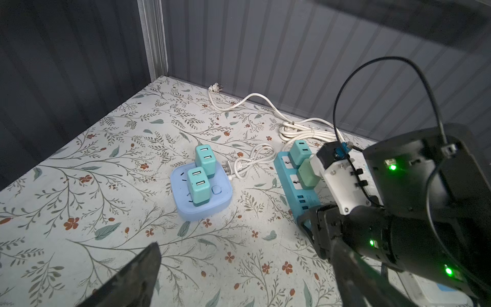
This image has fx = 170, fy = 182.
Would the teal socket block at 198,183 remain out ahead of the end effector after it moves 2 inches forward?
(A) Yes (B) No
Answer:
(A)
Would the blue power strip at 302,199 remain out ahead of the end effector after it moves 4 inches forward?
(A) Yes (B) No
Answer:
(A)
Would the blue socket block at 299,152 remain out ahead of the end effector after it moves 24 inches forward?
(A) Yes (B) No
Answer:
(B)
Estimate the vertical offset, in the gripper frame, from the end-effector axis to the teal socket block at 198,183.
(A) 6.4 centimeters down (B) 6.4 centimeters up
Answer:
(A)
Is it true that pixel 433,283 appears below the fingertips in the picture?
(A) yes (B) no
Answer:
(A)
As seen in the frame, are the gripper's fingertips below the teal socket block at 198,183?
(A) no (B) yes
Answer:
(B)
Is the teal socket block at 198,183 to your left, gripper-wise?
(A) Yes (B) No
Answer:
(A)
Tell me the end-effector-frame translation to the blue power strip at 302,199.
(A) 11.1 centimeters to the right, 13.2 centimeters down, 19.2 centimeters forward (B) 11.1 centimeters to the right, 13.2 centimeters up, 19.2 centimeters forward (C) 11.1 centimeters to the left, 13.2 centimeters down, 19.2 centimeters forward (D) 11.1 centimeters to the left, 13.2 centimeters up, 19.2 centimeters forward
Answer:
(A)
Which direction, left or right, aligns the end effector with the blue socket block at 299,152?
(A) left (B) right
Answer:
(B)
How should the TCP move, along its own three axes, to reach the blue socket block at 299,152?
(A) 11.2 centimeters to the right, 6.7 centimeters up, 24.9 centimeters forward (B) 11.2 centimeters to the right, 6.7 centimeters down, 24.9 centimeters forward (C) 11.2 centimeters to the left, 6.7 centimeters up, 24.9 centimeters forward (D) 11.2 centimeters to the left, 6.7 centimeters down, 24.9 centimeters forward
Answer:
(B)
